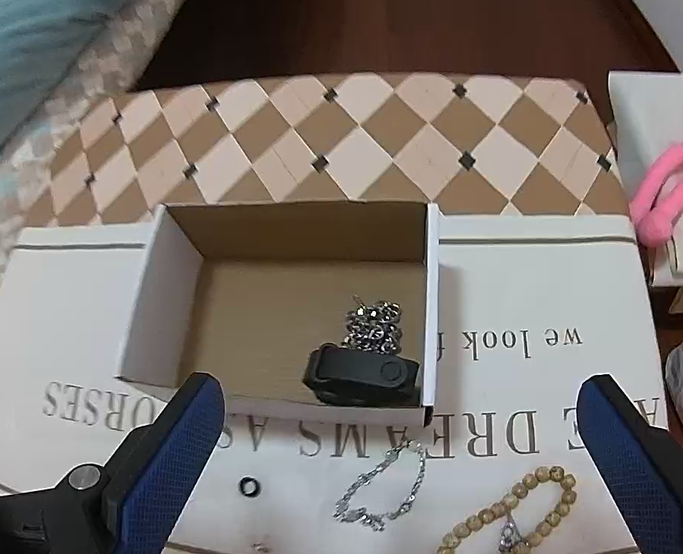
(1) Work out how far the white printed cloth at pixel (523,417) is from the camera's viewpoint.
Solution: It's roughly 269 mm from the lens.
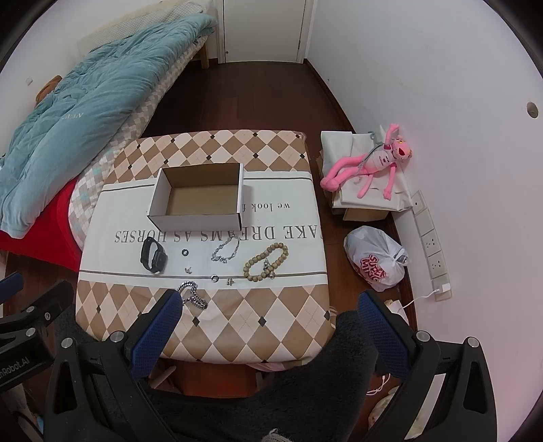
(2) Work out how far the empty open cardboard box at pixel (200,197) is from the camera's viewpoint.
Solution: It's roughly 444 mm from the lens.
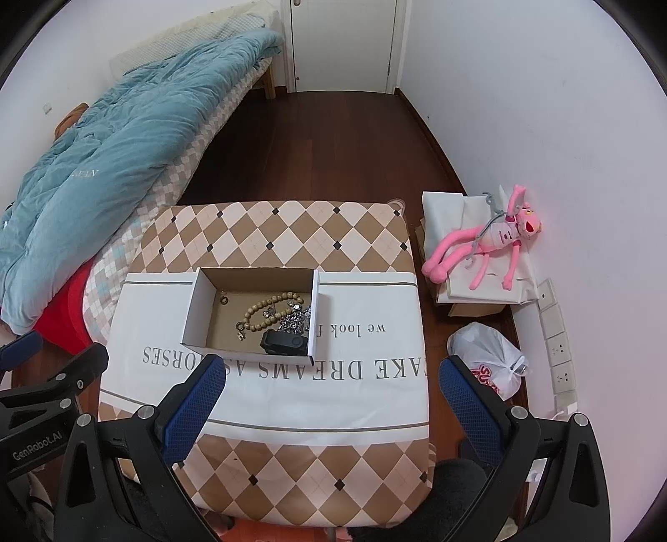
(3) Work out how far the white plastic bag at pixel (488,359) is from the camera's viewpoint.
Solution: It's roughly 633 mm from the lens.
